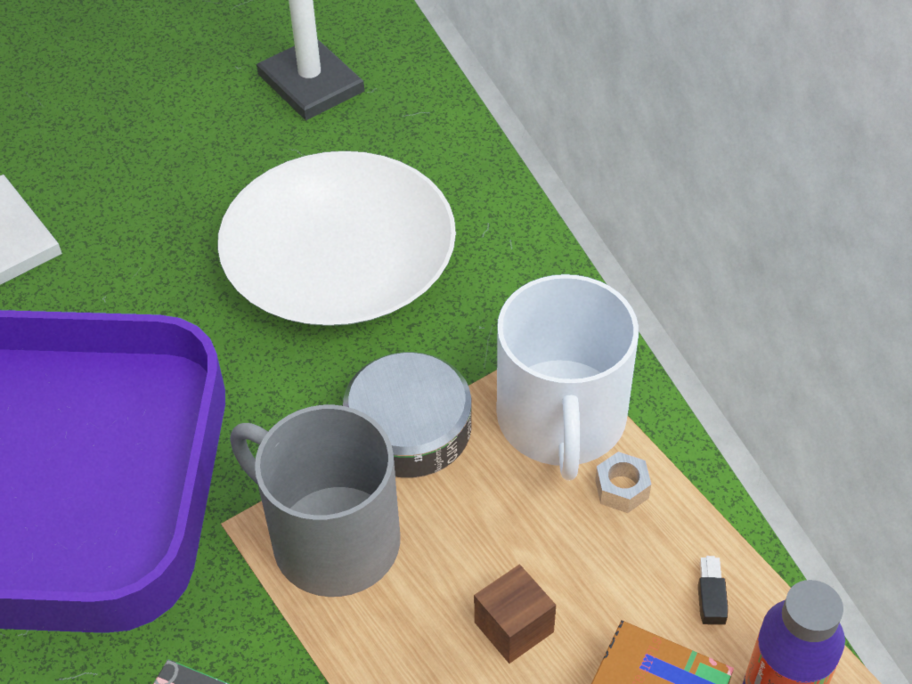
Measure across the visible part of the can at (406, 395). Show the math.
Real span ≈ 8.7 cm
Opposite edges: (379, 358), (454, 461)
Span in pixels = √((454 − 379)² + (461 − 358)²) = 127 px
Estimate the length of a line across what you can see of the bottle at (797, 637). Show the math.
Real span ≈ 4.4 cm
Opposite edges: (762, 626), (842, 652)
Span in pixels = √((842 − 762)² + (652 − 626)²) = 84 px
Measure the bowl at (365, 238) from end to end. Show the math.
Real span ≈ 17.2 cm
Opposite edges: (218, 238), (454, 238)
Span in pixels = 454 − 218 = 236 px
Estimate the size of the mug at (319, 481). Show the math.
Real span ≈ 11.9 cm
Opposite edges: (302, 408), (347, 595)
Span in pixels = √((347 − 302)² + (595 − 408)²) = 192 px
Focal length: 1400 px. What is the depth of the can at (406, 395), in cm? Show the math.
Distance from the camera = focal length × real span ÷ span in pixels = 1400 × 8.7 ÷ 127 = 95.9 cm
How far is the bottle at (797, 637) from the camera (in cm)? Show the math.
Distance from the camera = focal length × real span ÷ span in pixels = 1400 × 4.4 ÷ 84 = 73.3 cm
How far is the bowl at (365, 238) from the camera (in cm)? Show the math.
Distance from the camera = focal length × real span ÷ span in pixels = 1400 × 17.2 ÷ 236 = 102.0 cm
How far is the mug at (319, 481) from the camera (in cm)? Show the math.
Distance from the camera = focal length × real span ÷ span in pixels = 1400 × 11.9 ÷ 192 = 86.8 cm
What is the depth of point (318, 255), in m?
1.048
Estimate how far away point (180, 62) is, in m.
1.196
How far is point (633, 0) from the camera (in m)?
1.624
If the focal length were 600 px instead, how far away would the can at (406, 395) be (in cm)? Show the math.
Distance from the camera = focal length × real span ÷ span in pixels = 600 × 8.7 ÷ 127 = 41.1 cm
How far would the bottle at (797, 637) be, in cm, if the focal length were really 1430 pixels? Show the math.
Distance from the camera = focal length × real span ÷ span in pixels = 1430 × 4.4 ÷ 84 = 74.9 cm
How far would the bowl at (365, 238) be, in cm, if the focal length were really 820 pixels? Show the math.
Distance from the camera = focal length × real span ÷ span in pixels = 820 × 17.2 ÷ 236 = 59.8 cm
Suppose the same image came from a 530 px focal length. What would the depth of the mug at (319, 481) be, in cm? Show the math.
Distance from the camera = focal length × real span ÷ span in pixels = 530 × 11.9 ÷ 192 = 32.8 cm
